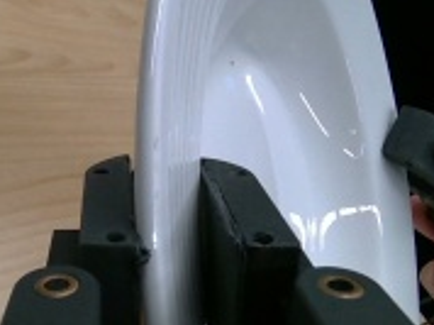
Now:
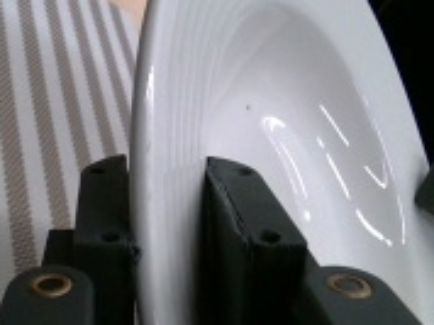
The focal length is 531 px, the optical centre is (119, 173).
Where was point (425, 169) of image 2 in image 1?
moved
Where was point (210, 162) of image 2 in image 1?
moved
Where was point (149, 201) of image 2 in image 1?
moved
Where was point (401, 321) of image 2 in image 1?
on the gripper
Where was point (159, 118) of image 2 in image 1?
moved
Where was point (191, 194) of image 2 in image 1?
moved
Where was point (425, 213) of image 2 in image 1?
moved
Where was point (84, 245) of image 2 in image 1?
on the gripper
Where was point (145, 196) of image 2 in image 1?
moved
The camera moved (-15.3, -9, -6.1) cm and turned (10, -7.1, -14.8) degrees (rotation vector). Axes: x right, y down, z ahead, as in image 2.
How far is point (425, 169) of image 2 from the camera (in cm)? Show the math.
Same point in image 1: it moved, so can't triangulate
Depth: about 22.5 cm
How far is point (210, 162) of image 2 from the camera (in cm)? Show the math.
Same point in image 1: it moved, so can't triangulate
Depth: about 10.6 cm
